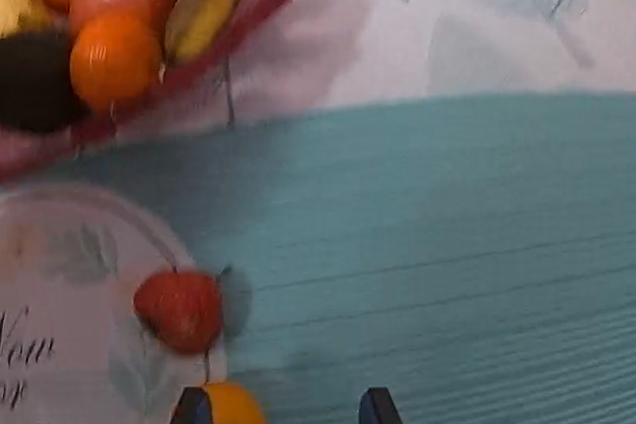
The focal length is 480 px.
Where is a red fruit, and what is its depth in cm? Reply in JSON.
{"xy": [179, 303], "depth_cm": 15.8}
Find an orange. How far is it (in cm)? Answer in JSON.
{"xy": [117, 59], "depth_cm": 17.7}
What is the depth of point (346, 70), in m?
0.231
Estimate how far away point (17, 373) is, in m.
0.183
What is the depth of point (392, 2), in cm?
25.2
